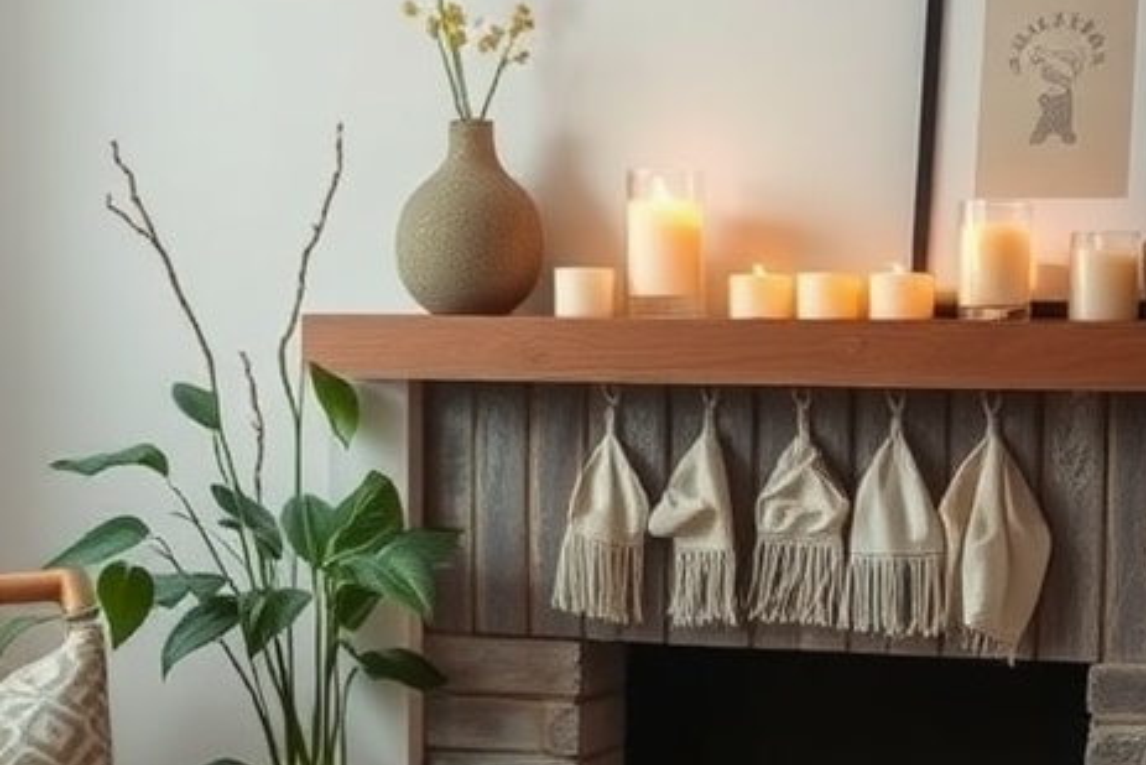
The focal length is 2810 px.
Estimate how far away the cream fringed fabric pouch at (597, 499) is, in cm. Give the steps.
Edges: (612, 397), (594, 625)
Actual size ≈ 29.8 cm
Apparent size = √((612 − 594)² + (625 − 397)²) = 229 px
Depth = focal length × actual size / apparent size = 2810 × 29.8 / 229 = 365.7 cm
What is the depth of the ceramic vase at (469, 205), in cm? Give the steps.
Edges: (469, 121), (469, 316)
Actual size ≈ 25.2 cm
Apparent size = 316 − 121 = 195 px
Depth = focal length × actual size / apparent size = 2810 × 25.2 / 195 = 363.1 cm
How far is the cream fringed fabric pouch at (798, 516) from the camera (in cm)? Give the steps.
Edges: (807, 400), (787, 629)
Actual size ≈ 29.4 cm
Apparent size = √((807 − 787)² + (629 − 400)²) = 230 px
Depth = focal length × actual size / apparent size = 2810 × 29.4 / 230 = 359.2 cm
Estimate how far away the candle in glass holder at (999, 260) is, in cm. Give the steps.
Edges: (997, 202), (994, 320)
Actual size ≈ 14.3 cm
Apparent size = √((997 − 994)² + (320 − 202)²) = 118 px
Depth = focal length × actual size / apparent size = 2810 × 14.3 / 118 = 340.5 cm
